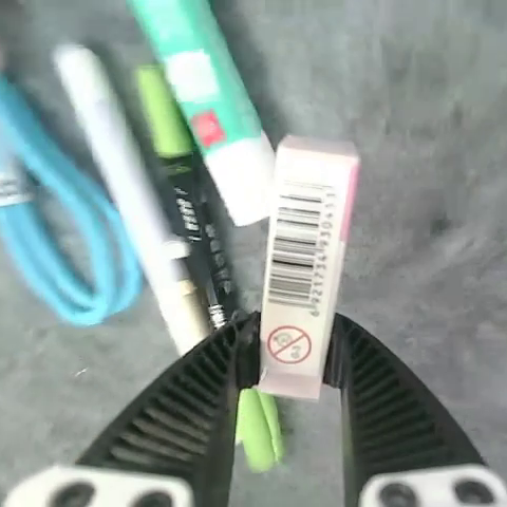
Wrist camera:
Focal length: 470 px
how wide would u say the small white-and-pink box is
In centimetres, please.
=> I'd estimate 1.7 cm.
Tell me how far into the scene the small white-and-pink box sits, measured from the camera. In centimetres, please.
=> Its depth is about 10.5 cm.
